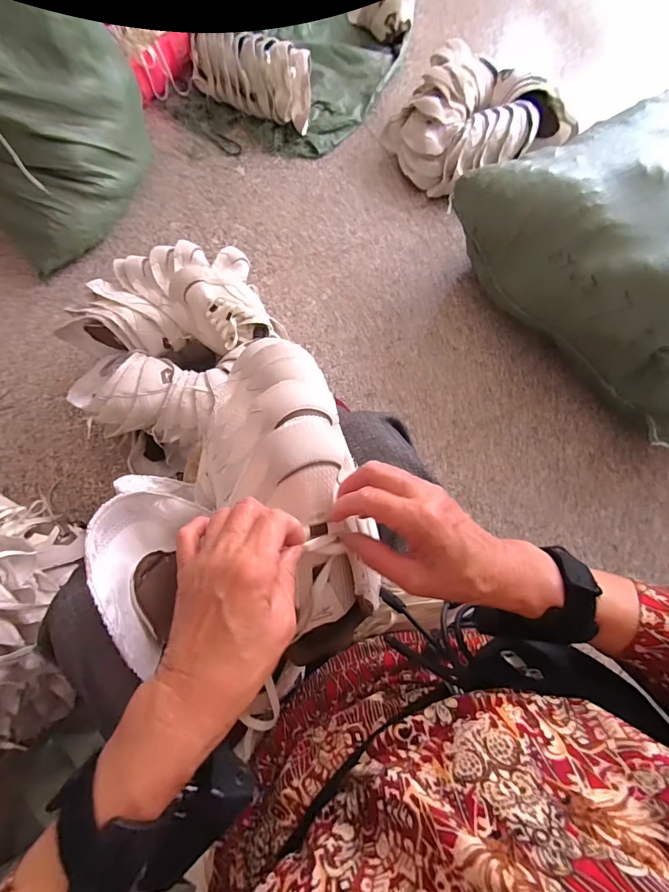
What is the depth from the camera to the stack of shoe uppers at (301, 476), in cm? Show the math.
Opposite edges: (245, 346), (337, 642)
True size parallel to the image plane ~ 26.8 cm
Size in pixels = sqrt((337 - 245)**2 + (642 - 346)**2) = 310 px
Focal length ~ 390 px
Depth = focal length * true size / size in pixels = 390 * 26.8 / 310 = 33.7 cm
